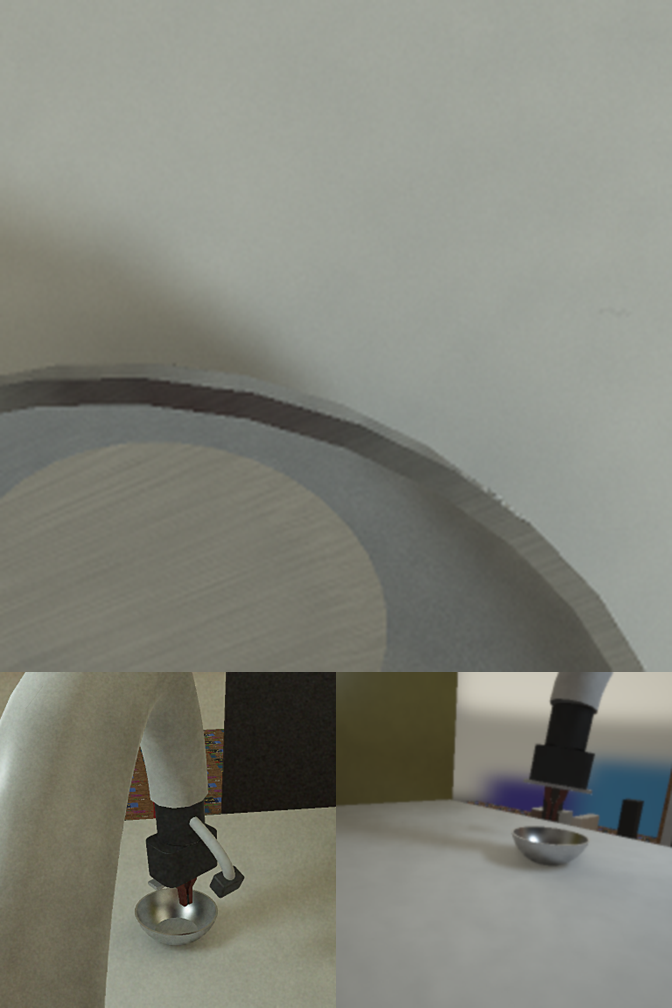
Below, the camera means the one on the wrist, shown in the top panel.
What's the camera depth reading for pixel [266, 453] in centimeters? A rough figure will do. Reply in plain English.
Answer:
Approximately 15 cm.
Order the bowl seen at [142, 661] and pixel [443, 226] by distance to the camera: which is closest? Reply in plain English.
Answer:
Pixel [443, 226] is nearer.
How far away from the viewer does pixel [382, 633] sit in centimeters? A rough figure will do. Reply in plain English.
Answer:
That's 17 cm.
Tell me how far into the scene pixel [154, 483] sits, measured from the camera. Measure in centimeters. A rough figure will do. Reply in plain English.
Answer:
It's roughly 16 cm from the lens.
